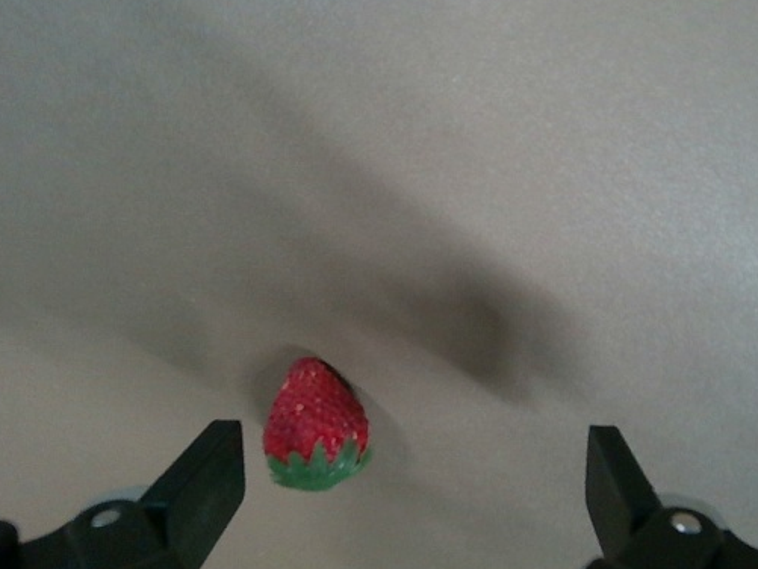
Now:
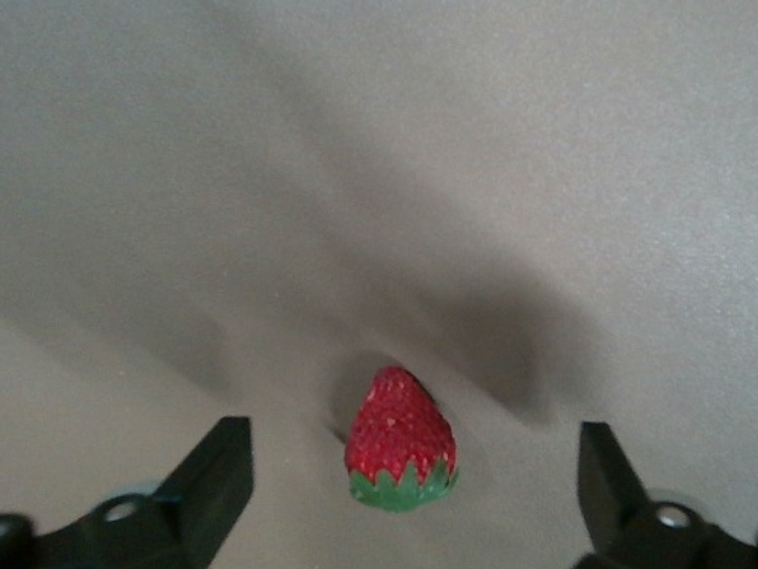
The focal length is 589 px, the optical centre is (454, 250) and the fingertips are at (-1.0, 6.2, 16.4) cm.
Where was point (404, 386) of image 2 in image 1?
[315, 374]
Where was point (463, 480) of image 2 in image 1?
[381, 457]
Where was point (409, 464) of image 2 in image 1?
[317, 445]
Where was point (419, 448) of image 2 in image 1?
[327, 429]
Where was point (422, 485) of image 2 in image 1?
[333, 463]
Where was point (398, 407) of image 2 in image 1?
[308, 394]
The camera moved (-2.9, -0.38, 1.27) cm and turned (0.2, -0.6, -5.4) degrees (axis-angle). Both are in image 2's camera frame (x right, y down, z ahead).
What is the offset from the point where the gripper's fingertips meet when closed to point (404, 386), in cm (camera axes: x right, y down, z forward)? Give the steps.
Same point in image 1: (315, 374)
Lens distortion: small
Corrected for the turn = (315, 374) rotated by (-0.2, 0.6, 5.4) degrees = (310, 363)
Shift in x = 310 - 404 = -94 px
Pixels from centre = 310 - 454 = -144 px
Depth = (focal length * move right - pixels from centre * move ahead) / shift = (589 * (-2.9) - (-144) * 1.27) / (-94) = (-1708.1 - (-182.88)) / (-94) = -1525.22 / (-94) = 16.2 cm
Right of the camera = (x - centre x) * depth / focal length = (404 - 454) * 16.2 / 589 = -1.4 cm
Down from the camera = (y - centre y) * depth / focal length = (386 - 250) * 16.2 / 589 = 3.7 cm
From the fingertips = (right, down, depth) - fingertips = (-1.4, 3.7, 16.2) - (-1.0, 6.2, 16.4) = (-0.4, -2.5, -0.2) cm
Between the fingers? no
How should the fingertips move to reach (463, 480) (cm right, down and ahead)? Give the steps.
Same point in image 1: (381, 457)
Lens distortion: small
Corrected for the turn = (381, 457) rotated by (-0.2, 0.6, 5.4) degrees = (368, 452)
Shift in x = 368 - 463 = -95 px
Pixels from centre = 368 - 454 = -86 px
Depth = (focal length * move right - pixels from centre * move ahead) / shift = (589 * (-2.9) - (-86) * 1.27) / (-95) = (-1708.1 - (-109.22)) / (-95) = -1598.88 / (-95) = 16.8 cm
Right of the camera = (x - centre x) * depth / focal length = (463 - 454) * 16.8 / 589 = 0.3 cm
Down from the camera = (y - centre y) * depth / focal length = (480 - 250) * 16.8 / 589 = 6.6 cm
From the fingertips = (right, down, depth) - fingertips = (0.3, 6.6, 16.8) - (-1.0, 6.2, 16.4) = (1.3, 0.4, 0.4) cm
Between the fingers? yes
